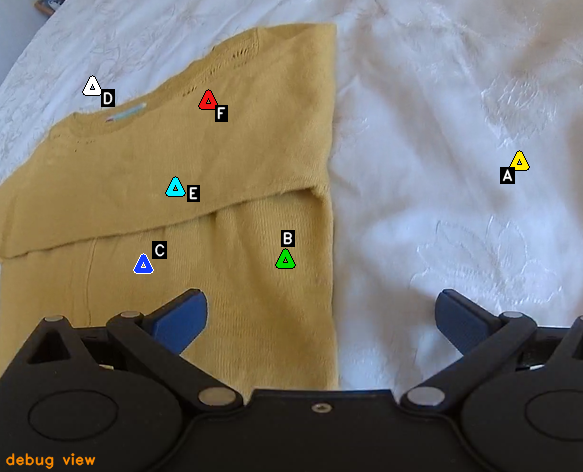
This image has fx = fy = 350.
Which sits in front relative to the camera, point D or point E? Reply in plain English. Of point D and point E, the one in front from the camera's view is point E.
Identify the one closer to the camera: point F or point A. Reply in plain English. In the depth comparison of point F and point A, the closer one is point A.
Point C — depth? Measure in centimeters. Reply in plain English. Seen from the camera, point C lies at a depth of 23.1 cm.
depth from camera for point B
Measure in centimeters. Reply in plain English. Looking through the camera, point B is about 19.0 cm away.
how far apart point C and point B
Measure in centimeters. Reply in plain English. The distance of point C from point B is about 10.8 cm.
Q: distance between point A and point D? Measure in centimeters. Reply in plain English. The distance of point A from point D is about 49.6 cm.
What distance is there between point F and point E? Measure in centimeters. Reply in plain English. The straight-line distance between point F and point E is 8.3 cm.
